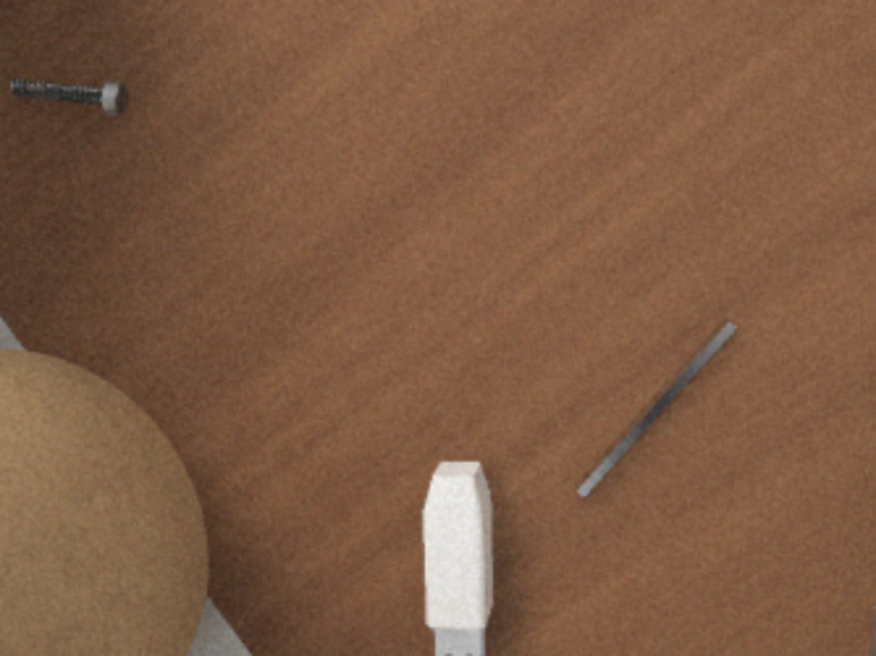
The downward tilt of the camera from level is 76 deg.
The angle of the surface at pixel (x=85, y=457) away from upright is 6 deg.
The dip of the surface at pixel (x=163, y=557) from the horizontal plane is 82 deg.
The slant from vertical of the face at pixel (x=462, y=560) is 89 deg.
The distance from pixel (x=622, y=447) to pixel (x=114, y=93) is 106 millimetres.
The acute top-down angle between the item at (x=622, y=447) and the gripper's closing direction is 48 deg.
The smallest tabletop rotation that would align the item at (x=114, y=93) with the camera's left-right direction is 6 deg.
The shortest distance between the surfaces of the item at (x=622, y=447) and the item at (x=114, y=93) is 101 millimetres.
